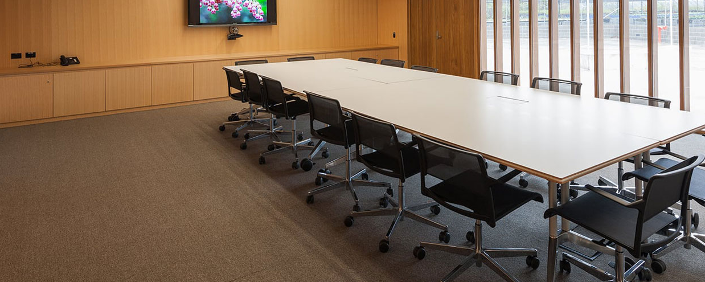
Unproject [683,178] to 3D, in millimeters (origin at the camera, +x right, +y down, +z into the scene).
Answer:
(1440, 163, 2330)

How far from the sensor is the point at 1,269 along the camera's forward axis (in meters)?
3.09

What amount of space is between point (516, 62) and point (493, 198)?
577cm

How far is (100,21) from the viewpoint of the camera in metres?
8.10

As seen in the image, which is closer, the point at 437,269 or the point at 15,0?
the point at 437,269

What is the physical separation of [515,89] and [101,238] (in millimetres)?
3450

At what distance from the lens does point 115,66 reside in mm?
7713

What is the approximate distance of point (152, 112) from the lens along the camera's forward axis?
7.96m

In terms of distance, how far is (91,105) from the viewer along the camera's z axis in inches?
301

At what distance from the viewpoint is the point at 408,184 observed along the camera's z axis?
4469 mm

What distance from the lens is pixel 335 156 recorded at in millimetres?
5431

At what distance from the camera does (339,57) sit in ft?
32.5

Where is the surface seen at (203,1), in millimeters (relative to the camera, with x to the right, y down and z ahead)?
(-2374, -2220, 8785)

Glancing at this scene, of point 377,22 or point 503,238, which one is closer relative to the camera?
point 503,238

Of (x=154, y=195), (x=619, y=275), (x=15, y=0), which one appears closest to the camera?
(x=619, y=275)

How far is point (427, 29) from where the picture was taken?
31.7 ft

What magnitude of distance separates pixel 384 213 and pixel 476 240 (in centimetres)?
84

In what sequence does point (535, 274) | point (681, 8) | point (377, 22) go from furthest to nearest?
point (377, 22), point (681, 8), point (535, 274)

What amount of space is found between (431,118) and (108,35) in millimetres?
6366

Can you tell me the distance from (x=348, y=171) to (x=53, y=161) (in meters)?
3.17

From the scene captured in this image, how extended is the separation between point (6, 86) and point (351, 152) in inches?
185

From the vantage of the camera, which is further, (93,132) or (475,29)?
(475,29)

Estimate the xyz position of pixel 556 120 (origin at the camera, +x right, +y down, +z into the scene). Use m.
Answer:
(1.29, -0.13, 3.41)
